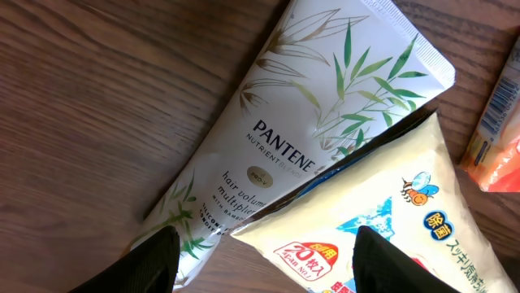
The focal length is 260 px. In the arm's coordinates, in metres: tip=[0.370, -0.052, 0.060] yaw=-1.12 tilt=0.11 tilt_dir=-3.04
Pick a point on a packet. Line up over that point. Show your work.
Packet: at (491, 157)
Spot straight below the gripper: (261, 192)
Error right in the picture: about 0.111 m
Error up in the picture: about 0.009 m
Picture right, in the arm's axes = (cos(yaw), sin(yaw)) = (cos(-1.12), sin(-1.12)) = (0.436, -0.900)
Picture up, in the arm's axes = (-sin(yaw), cos(yaw)) = (0.900, 0.436)
Move = error right * picture right + error up * picture up = 0.111 * (0.436, -0.900) + 0.009 * (0.900, 0.436) = (0.056, -0.096) m
Goal = tip + move = (0.370, -0.052) + (0.056, -0.096) = (0.426, -0.148) m
Distance to move = sqrt(0.056^2 + (-0.096)^2) = 0.111 m
Lined up already (within 0.02 m)? 0.111 >= 0.02, so no
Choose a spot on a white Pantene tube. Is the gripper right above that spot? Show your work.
White Pantene tube: at (347, 70)
Spot straight below the gripper: (261, 192)
Error right in the picture: about 0.034 m
Error up in the picture: about 0.049 m
Picture right, in the arm's axes = (cos(yaw), sin(yaw)) = (cos(-1.12), sin(-1.12)) = (0.436, -0.900)
Picture up, in the arm's axes = (-sin(yaw), cos(yaw)) = (0.900, 0.436)
Move = error right * picture right + error up * picture up = 0.034 * (0.436, -0.900) + 0.049 * (0.900, 0.436) = (0.059, -0.009) m
Goal = tip + move = (0.370, -0.052) + (0.059, -0.009) = (0.429, -0.061) m
Distance to move = sqrt(0.059^2 + (-0.009)^2) = 0.060 m
Lined up (within 0.02 m)? 0.060 >= 0.02, so no
